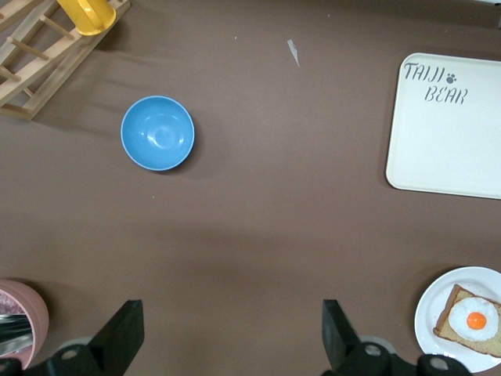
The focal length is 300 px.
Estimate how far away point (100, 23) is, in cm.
50.4
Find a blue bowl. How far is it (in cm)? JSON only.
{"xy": [157, 133], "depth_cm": 58.8}
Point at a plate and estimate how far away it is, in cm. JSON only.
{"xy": [482, 281], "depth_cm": 60.7}
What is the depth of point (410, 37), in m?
0.584
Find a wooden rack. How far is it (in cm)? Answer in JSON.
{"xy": [59, 59], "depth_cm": 53.8}
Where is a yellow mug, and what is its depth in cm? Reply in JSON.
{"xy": [92, 16], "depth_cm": 49.1}
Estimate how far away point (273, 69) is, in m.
0.589
